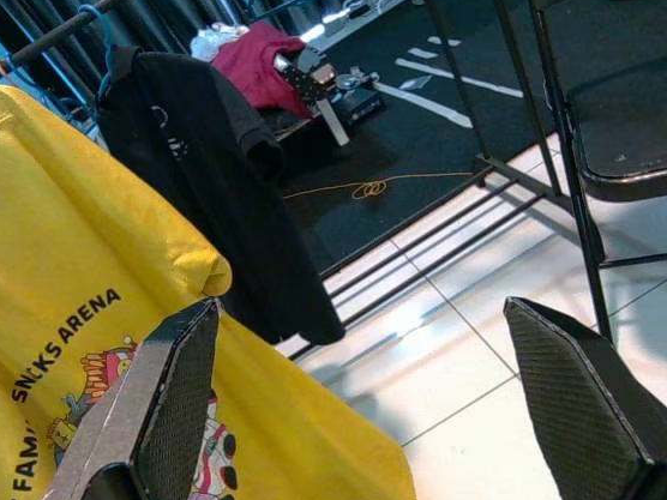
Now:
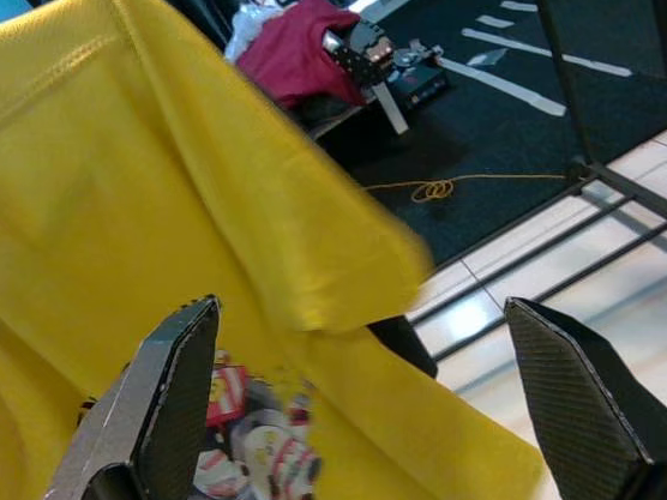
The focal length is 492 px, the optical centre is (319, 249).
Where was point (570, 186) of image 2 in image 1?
[472, 177]
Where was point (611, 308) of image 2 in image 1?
[501, 267]
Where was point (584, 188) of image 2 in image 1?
[485, 180]
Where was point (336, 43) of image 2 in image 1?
[285, 64]
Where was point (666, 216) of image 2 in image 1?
[536, 194]
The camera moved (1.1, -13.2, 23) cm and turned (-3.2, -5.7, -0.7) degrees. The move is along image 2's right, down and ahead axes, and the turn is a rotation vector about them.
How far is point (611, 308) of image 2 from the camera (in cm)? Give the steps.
Match in image 1: (501, 267)
Lens distortion: small
Corrected for the turn = (501, 267) rotated by (3.2, 5.7, 0.7) degrees = (559, 242)
Parallax in y = 242 − 308 = -66 px
Pixels from centre = 242 − 249 = -7 px
Depth = (focal length × move down − pixels from centre × move ahead) / parallax = (492 × (-13.2) − (-7) × 23) / (-66) = (-6494.4 − (-161)) / (-66) = -6333.4 / (-66) = 96.0 cm
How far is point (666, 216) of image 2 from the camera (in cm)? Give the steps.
Match in image 1: (536, 194)
Lens distortion: small
Corrected for the turn = (536, 194) rotated by (3.2, 5.7, 0.7) degrees = (600, 166)
Parallax in x = 600 − 666 = -66 px
Pixels from centre = 600 − 319 = 281 px
Depth = (focal length × move right − pixels from centre × move ahead) / parallax = (492 × 1.1 − 281 × 23) / (-66) = (541.2 − 6463) / (-66) = -5921.8 / (-66) = 89.7 cm
